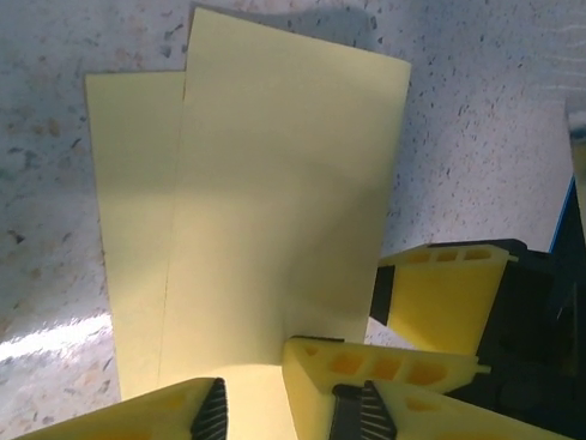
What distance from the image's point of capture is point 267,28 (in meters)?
0.124

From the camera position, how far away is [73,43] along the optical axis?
88 millimetres

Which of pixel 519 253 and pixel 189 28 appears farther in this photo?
pixel 519 253

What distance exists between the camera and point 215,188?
12.5 cm

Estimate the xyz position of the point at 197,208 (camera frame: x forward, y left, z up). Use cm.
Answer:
(12.2, 2.5, 0.3)

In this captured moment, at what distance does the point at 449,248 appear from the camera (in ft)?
0.619

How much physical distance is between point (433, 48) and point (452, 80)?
30 mm

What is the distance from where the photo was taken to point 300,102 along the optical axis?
0.138 metres

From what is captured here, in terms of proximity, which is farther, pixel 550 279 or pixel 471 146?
pixel 471 146

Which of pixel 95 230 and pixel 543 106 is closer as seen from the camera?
pixel 95 230

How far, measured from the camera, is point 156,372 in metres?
0.127

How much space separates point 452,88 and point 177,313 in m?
0.170

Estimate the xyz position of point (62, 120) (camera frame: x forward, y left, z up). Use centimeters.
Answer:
(9.0, 4.5, 1.9)

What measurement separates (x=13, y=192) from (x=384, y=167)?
0.384 feet

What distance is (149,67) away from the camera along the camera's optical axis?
10.1 cm

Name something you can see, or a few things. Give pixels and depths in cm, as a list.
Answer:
- speckled table (0, 182): 8.4 cm

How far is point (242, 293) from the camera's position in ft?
0.467

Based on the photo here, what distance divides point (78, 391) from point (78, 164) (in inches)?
2.14
